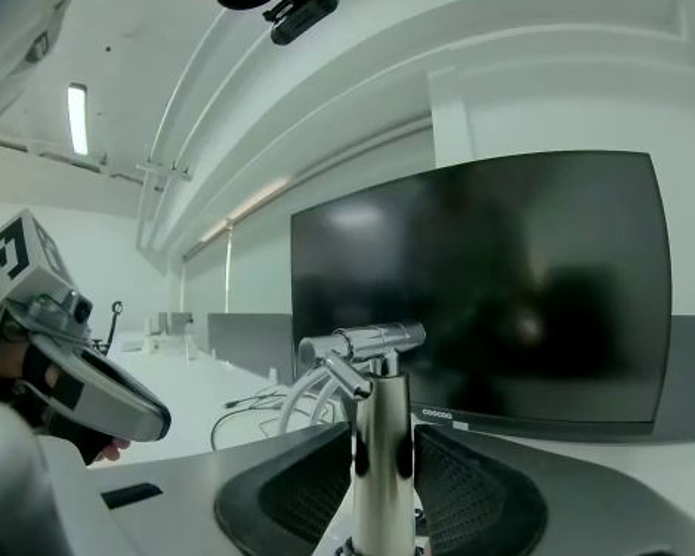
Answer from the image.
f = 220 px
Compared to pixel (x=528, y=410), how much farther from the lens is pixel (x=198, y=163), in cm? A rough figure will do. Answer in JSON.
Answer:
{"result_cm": 147}
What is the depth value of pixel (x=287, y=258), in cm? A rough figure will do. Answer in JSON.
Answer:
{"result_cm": 121}
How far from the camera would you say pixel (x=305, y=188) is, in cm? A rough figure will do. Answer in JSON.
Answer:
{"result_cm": 120}
